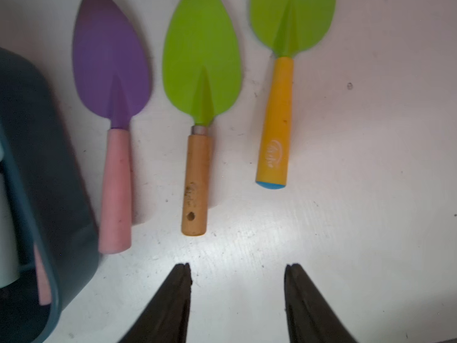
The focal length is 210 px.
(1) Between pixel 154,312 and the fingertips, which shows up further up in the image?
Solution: the fingertips
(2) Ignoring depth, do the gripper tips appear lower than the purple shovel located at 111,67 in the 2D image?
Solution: yes
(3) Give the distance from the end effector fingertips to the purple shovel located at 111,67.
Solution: roughly 20.9 cm
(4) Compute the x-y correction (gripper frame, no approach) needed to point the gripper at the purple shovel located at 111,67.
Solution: left: 12.7 cm / up: 7.0 cm
